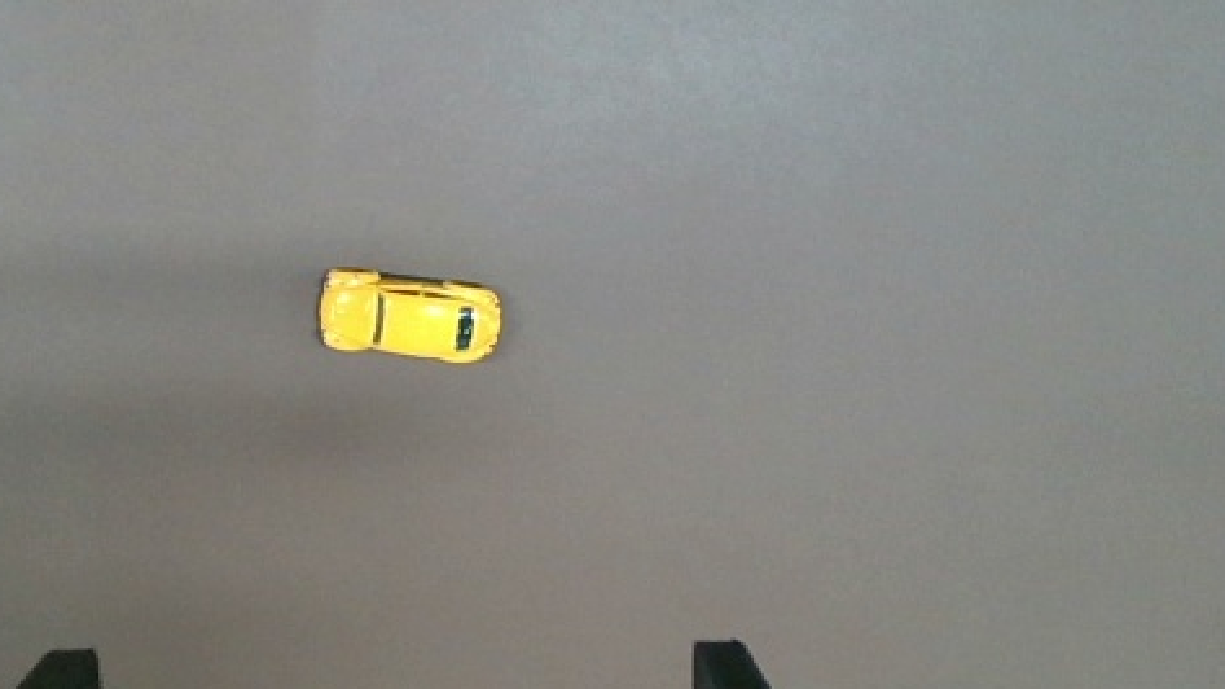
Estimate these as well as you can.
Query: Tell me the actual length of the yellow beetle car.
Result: 10.5 centimetres.
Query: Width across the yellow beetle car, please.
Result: 4.5 centimetres.
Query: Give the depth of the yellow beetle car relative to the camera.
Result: 56.9 centimetres.
